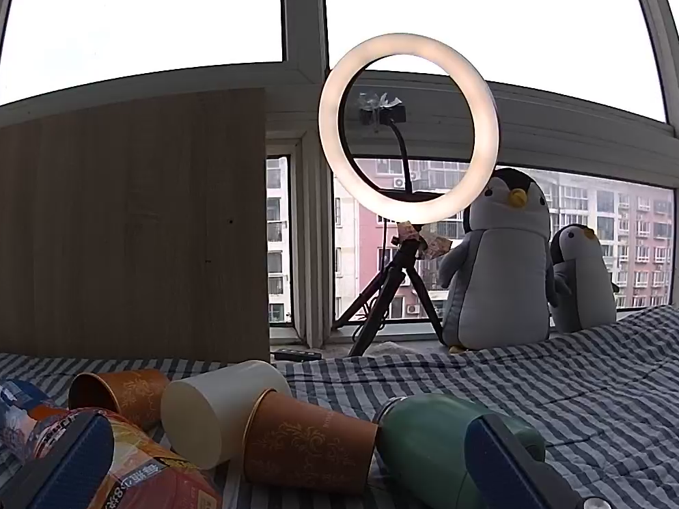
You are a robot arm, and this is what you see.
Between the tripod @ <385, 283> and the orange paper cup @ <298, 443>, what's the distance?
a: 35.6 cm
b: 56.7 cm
a
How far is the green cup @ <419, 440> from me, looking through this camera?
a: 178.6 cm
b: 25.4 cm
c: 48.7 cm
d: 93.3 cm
b
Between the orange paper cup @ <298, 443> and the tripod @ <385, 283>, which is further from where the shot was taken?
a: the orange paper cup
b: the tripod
b
